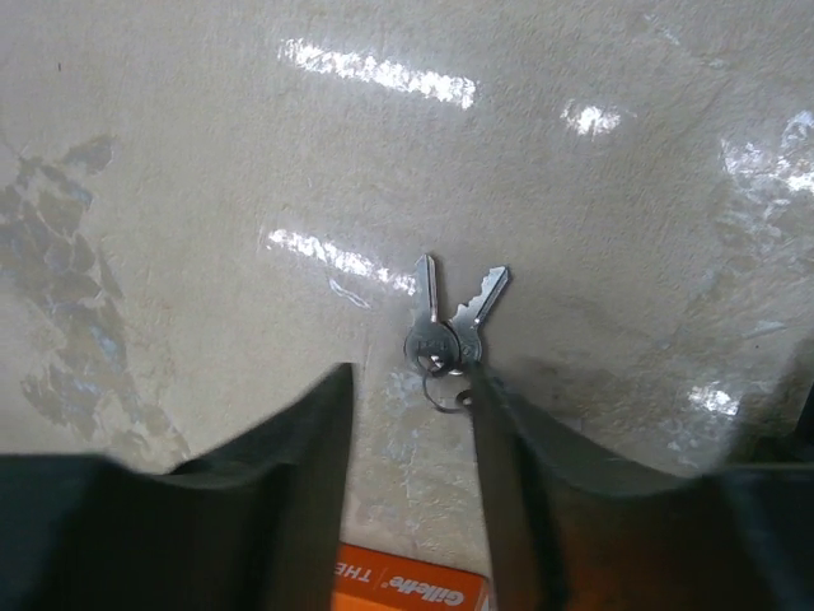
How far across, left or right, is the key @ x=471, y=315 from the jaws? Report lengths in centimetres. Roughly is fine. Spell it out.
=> Right by two centimetres
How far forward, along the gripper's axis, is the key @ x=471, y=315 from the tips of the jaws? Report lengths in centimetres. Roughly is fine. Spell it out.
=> Two centimetres
